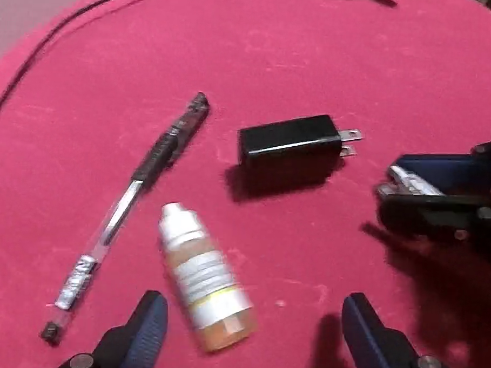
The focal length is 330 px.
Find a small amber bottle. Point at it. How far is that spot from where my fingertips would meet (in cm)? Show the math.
Where the fingertips would meet: at (251, 305), depth ≈ 13.1 cm
Small amber bottle: at (220, 309), depth ≈ 11.2 cm
Forward = object depth - fingertip depth = 11.2 - 13.1 = -1.9 cm
Right of the fingertips ≈ -1.1 cm
Down from the fingertips ≈ -0.3 cm
Straight-line distance = sqrt(forward^2 + right^2 + down^2) = sqrt((-1.9)^2 + (-1.1)^2 + (-0.3)^2) = 2.2 cm
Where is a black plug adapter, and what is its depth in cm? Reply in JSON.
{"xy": [283, 156], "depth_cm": 13.5}
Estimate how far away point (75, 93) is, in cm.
18.2
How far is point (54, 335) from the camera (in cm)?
11.5
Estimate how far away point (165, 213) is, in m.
0.139
